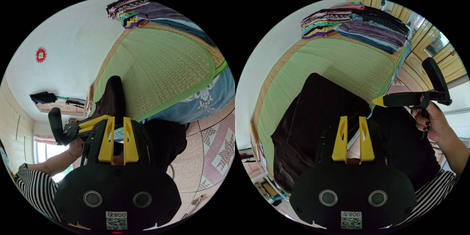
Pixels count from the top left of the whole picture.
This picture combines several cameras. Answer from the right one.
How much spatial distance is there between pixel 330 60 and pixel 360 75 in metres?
0.186

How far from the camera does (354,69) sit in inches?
10.08

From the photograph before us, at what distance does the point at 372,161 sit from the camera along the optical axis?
0.061 m

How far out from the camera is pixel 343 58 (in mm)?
260

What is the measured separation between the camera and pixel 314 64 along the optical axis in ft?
0.831

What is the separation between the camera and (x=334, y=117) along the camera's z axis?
0.204 m

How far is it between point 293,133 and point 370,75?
39.8 centimetres

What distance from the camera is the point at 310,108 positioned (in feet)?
0.654

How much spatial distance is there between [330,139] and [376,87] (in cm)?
26.1

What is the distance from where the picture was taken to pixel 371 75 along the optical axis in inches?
10.08

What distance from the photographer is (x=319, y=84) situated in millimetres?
192

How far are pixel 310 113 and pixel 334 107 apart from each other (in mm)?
88

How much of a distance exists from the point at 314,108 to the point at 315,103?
18mm

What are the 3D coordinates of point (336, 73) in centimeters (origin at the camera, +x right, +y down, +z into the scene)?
(-7.2, -20.1, 25.3)

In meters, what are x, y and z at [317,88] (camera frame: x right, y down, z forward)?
(-0.116, -0.103, 0.192)

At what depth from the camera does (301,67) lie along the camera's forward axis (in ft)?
0.821

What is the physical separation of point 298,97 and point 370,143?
292 mm

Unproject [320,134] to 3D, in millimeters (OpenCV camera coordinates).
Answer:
(-107, 46, 206)
